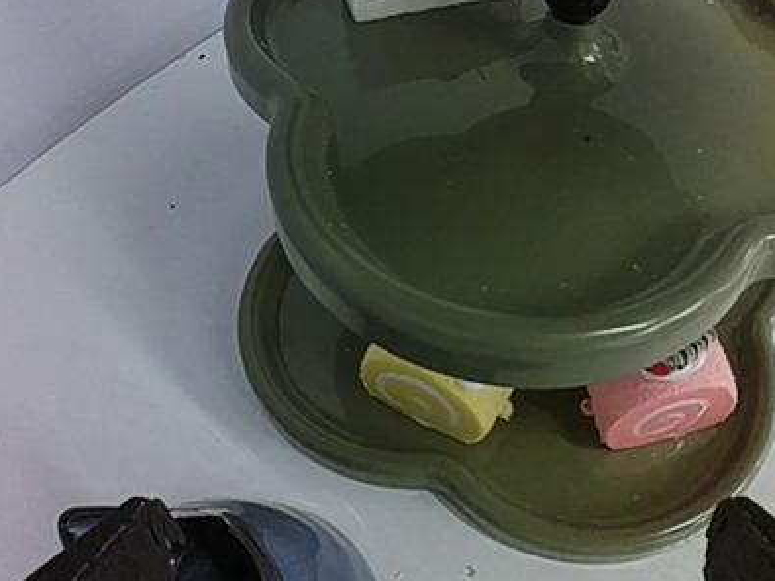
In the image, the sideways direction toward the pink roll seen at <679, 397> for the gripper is right.
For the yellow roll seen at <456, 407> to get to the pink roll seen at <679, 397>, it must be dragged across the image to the right.
